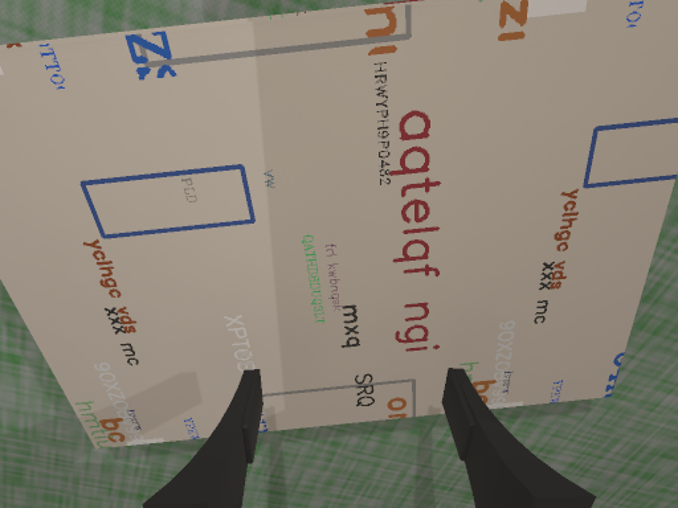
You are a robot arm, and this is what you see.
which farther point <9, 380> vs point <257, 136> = point <9, 380>
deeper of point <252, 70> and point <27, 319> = point <27, 319>
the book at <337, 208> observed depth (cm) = 13
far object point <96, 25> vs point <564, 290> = point <564, 290>
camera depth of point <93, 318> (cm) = 15
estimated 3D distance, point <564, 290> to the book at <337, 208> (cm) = 9
